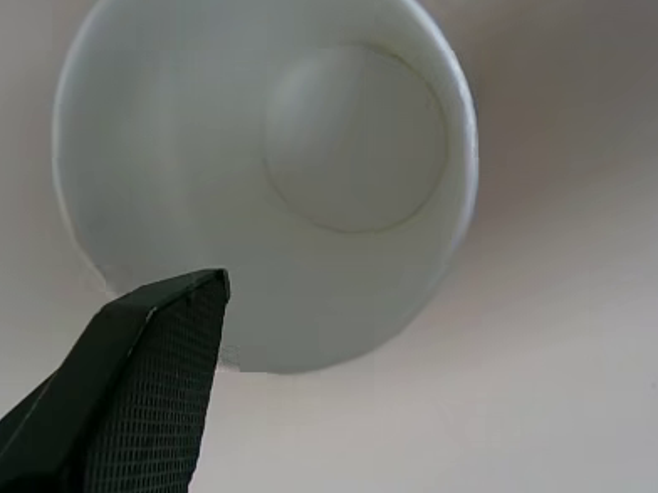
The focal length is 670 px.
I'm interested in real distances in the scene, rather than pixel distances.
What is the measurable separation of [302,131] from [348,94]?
0.02 meters

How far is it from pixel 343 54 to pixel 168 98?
1.87 inches

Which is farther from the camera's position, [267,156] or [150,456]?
[267,156]

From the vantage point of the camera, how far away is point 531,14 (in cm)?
16.2

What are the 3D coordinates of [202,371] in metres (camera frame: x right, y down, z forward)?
(-0.017, 0.017, 0.094)

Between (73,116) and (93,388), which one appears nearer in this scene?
(93,388)

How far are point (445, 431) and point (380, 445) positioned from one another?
0.065ft

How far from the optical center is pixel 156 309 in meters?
0.08

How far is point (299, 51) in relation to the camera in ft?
0.55

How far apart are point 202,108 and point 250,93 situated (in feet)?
0.05

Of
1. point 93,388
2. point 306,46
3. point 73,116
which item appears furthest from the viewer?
point 306,46

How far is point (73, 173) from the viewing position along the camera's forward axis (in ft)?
0.42

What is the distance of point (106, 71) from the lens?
130 mm

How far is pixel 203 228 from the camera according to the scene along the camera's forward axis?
0.16m

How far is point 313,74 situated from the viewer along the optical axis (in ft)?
0.57

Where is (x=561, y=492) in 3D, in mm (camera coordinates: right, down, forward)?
(66, 70, 185)

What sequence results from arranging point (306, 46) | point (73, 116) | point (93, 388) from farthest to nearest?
point (306, 46)
point (73, 116)
point (93, 388)

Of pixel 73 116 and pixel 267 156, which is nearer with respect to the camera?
pixel 73 116

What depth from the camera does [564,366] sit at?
175 mm

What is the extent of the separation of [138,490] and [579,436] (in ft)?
0.47

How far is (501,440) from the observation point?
7.33 inches

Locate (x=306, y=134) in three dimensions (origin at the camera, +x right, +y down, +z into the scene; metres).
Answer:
(-0.006, -0.030, 0.181)

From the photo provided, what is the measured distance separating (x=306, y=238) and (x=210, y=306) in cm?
8.5
